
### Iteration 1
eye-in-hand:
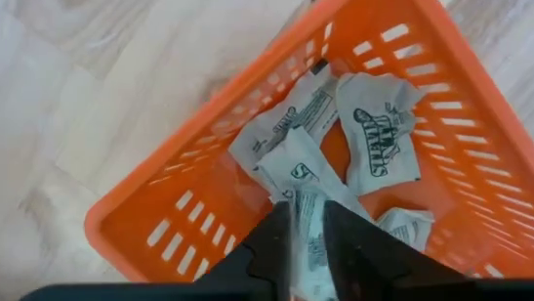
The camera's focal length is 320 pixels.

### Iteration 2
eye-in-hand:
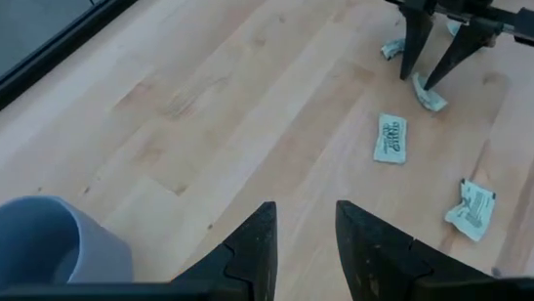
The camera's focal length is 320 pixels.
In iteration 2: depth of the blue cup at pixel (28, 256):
0.25m
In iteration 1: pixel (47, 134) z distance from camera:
0.14m
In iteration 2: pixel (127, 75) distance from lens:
0.40m
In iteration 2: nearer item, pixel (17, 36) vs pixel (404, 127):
pixel (404, 127)
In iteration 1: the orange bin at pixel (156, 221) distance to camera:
0.11m
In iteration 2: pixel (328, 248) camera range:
0.29m
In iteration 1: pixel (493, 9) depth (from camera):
0.13m
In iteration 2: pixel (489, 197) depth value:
0.30m
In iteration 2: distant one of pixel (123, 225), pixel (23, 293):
pixel (123, 225)
